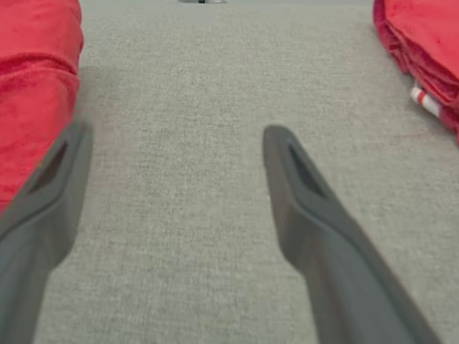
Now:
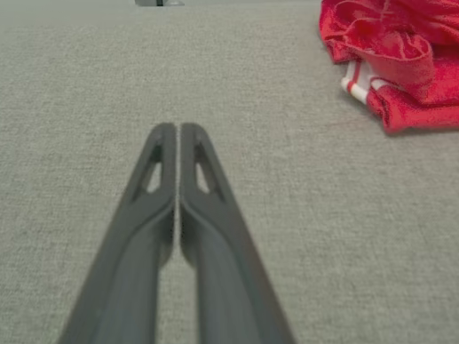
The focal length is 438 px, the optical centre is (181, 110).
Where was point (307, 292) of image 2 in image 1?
hidden
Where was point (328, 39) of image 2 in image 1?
[393, 49]
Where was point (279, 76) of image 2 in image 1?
[341, 82]
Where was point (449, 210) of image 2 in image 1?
out of view
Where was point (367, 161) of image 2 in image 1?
[442, 177]
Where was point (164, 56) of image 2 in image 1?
[219, 54]
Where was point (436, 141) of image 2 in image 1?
out of view
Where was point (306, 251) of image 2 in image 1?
hidden
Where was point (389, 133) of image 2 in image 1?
out of view
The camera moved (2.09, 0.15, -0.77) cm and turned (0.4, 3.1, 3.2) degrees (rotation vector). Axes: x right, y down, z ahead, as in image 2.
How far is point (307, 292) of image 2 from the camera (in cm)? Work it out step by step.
Same point in image 1: hidden, so can't triangulate
Depth ~ 17.2 cm
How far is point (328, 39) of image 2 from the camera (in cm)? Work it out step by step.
Same point in image 1: (393, 49)
Lens distortion: small
With the camera's turn undone = (393, 49) rotated by (-0.4, -3.1, -3.2) degrees = (361, 43)
Parallax in x = 361 - 328 = 33 px
Pixels from centre = 361 - 181 = 180 px
Depth = (focal length * move right - pixels from centre * move ahead) / parallax = (438 * 2.09 - 180 * (-0.77)) / 33 = (915.42 - (-138.6)) / 33 = 1054.02 / 33 = 31.9 cm
